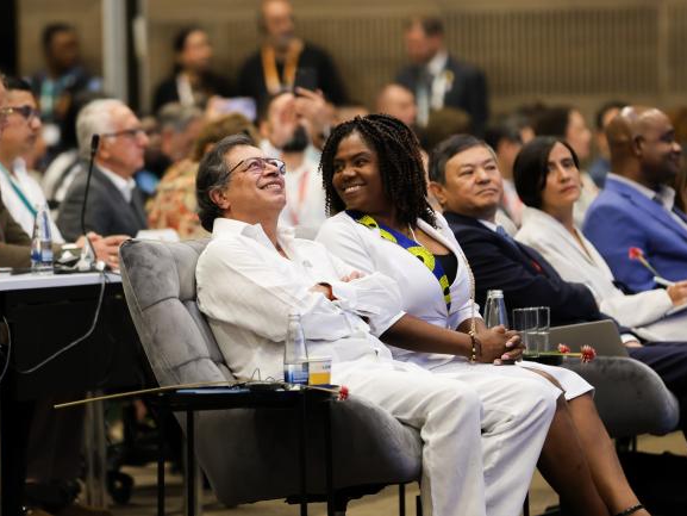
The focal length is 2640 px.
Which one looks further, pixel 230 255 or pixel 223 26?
pixel 223 26

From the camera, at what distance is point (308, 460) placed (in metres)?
7.41

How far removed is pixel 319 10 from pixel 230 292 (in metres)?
13.4

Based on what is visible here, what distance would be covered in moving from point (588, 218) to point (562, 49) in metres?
9.49

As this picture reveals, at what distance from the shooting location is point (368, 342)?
7.93 m

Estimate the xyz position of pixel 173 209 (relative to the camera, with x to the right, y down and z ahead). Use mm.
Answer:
(-785, -225, 12169)

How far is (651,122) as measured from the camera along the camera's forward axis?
38.4ft

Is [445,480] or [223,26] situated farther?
[223,26]

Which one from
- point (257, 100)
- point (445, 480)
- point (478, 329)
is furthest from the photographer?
point (257, 100)

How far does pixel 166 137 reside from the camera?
16.2 meters

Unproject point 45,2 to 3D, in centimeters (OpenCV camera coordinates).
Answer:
(-239, -204, 2117)

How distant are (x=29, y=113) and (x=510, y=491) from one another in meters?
4.57

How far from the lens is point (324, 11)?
20959 millimetres

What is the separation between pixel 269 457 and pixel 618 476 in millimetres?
1370

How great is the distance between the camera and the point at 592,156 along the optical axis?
20.0m

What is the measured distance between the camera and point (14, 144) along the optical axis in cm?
1159

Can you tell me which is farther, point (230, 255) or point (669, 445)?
point (669, 445)

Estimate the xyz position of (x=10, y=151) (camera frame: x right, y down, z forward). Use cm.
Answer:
(-147, -47, 1160)

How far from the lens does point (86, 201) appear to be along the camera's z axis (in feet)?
35.7

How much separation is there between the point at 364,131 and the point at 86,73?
1130 cm

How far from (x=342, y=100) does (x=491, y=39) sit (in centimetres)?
217

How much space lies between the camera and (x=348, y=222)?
8.54 m

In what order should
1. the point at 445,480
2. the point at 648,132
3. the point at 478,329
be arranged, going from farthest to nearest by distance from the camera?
the point at 648,132, the point at 478,329, the point at 445,480
